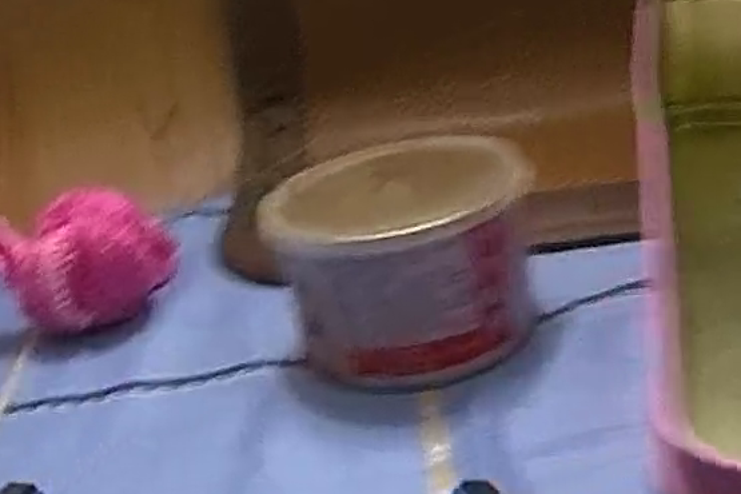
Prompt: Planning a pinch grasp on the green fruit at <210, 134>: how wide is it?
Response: I can't answer that: there isn't a green fruit in the photo.

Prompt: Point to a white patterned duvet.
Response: I don't see a white patterned duvet.

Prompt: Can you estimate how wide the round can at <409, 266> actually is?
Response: 0.077 m

